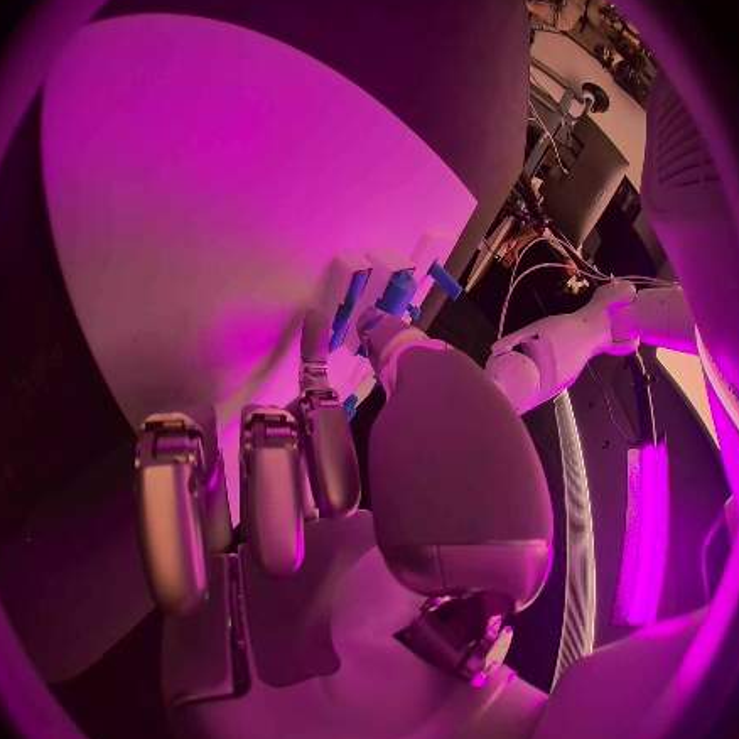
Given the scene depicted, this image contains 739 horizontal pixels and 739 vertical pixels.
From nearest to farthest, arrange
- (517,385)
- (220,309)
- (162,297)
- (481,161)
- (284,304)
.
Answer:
(162,297) < (220,309) < (284,304) < (481,161) < (517,385)

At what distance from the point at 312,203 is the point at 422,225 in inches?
4.99

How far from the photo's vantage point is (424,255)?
0.679 feet

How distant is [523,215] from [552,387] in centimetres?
57.9

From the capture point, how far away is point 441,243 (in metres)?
0.236

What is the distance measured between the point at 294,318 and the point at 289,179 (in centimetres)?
6.1

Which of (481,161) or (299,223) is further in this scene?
(481,161)

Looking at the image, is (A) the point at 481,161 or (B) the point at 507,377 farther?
(B) the point at 507,377

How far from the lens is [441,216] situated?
0.198 metres

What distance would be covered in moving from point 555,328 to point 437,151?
13.51 inches

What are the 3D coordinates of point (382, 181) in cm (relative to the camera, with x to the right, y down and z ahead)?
(0.8, -7.9, 10.5)

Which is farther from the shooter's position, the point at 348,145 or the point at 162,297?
the point at 348,145

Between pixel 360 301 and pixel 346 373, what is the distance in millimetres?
124

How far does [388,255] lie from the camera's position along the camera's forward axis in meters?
0.147

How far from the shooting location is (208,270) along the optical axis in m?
0.060

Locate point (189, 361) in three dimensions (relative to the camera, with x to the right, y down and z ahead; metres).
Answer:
(-0.069, -0.003, 0.072)

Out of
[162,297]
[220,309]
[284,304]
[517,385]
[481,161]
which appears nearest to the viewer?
[162,297]

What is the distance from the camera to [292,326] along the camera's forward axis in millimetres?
120

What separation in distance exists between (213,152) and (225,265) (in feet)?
0.102

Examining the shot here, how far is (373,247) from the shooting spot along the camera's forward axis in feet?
0.455

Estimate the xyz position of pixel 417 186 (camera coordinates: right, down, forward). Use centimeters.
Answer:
(3.3, -9.8, 13.4)

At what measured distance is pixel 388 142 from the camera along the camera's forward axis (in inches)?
3.55

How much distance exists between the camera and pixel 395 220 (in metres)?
0.140
